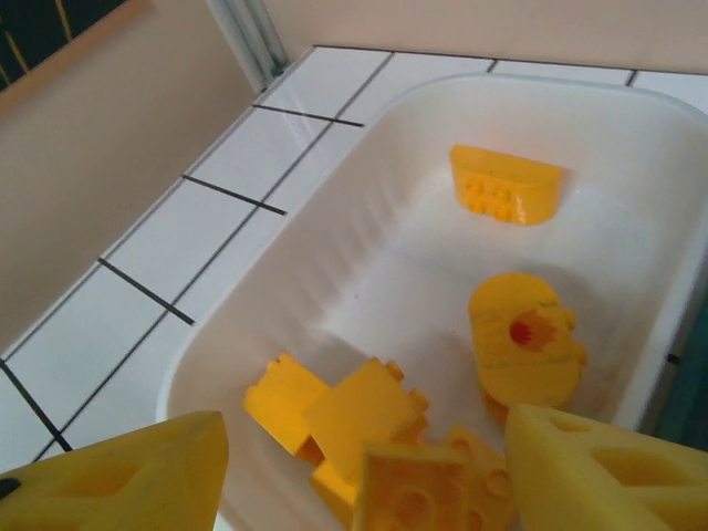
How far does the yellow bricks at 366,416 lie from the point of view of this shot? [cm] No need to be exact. It's roughly 17 centimeters from the lens.
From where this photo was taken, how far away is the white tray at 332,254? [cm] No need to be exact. About 24 centimeters.
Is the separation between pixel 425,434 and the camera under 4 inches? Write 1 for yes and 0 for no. 0
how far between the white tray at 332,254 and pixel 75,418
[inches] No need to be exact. Around 8 inches.
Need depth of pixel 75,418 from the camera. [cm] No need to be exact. It's 27 centimeters away.
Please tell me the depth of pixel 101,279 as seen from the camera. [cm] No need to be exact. I'd estimate 34 centimeters.
